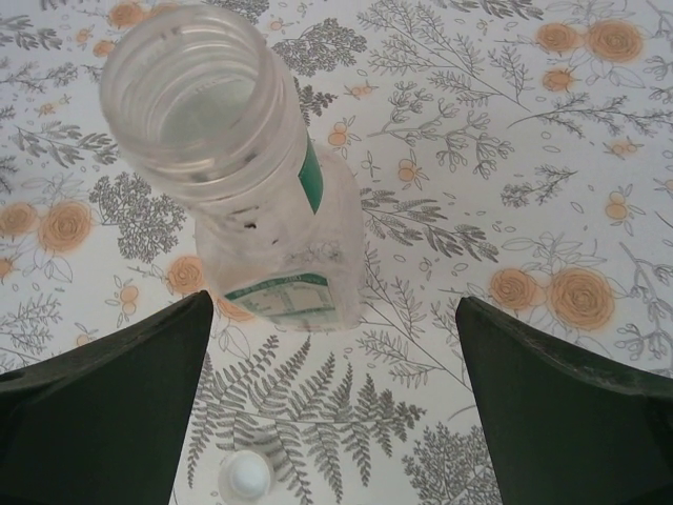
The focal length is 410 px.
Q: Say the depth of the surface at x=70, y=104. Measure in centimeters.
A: Approximately 33.7cm.
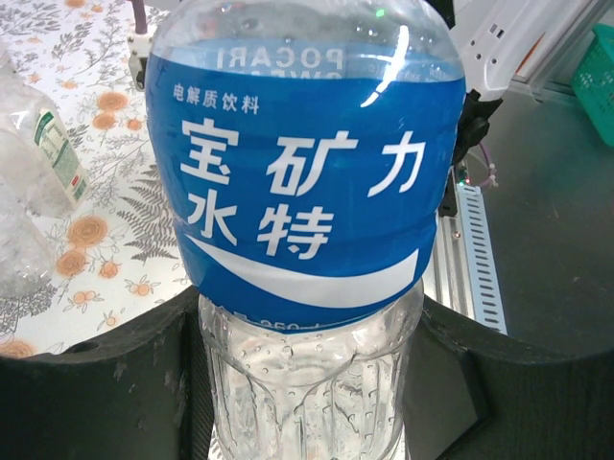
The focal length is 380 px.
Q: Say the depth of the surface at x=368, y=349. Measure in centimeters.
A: Approximately 9.3cm.
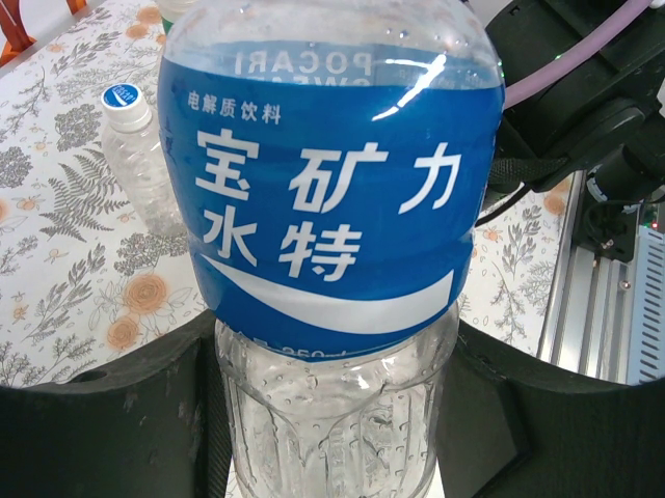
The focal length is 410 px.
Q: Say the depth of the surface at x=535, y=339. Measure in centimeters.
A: Approximately 42.0cm.
